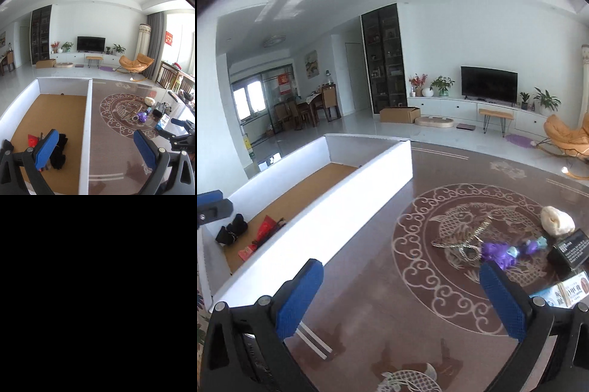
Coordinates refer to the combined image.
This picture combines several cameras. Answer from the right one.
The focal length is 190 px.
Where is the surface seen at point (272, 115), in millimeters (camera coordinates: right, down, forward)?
(-3584, -2435, 4257)

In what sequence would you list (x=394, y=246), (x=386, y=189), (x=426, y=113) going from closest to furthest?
1. (x=394, y=246)
2. (x=386, y=189)
3. (x=426, y=113)

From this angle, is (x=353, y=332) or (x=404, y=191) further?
(x=404, y=191)

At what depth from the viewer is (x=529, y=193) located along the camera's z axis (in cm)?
34.7

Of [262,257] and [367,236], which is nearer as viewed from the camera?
[262,257]

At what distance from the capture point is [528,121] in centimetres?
195.8

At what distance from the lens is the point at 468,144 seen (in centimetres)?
194.1

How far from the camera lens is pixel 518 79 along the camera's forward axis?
1832mm

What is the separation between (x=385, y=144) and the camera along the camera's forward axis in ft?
1.433

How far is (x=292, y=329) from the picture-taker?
59 mm

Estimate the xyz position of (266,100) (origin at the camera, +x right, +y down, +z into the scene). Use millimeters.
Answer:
(-3692, -2838, 3926)

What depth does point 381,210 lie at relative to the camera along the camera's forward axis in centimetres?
35.9

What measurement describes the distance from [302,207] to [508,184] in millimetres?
488

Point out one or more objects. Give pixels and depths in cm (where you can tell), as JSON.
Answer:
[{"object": "gold clip", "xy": [478, 233], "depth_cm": 28.2}, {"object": "black box", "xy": [574, 248]}, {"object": "purple hair tie", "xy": [499, 252]}]

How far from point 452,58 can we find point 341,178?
9.726 ft

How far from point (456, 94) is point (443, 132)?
0.873 metres

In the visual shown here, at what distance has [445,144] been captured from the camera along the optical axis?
1.995m

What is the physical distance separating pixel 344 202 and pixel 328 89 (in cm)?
445.8
